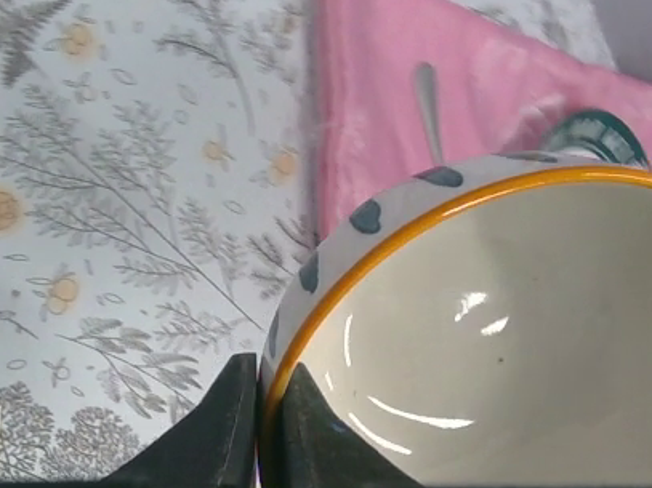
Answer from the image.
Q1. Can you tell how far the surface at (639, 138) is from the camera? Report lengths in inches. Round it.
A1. It's roughly 21in from the lens.

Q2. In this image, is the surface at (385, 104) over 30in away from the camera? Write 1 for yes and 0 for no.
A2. 0

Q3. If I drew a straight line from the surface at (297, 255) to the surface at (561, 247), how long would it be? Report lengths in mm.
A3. Close to 197mm.

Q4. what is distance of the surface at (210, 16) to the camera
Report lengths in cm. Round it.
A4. 31cm or so.

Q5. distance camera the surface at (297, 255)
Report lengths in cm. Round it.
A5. 34cm.

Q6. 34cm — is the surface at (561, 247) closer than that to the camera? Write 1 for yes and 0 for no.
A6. 1

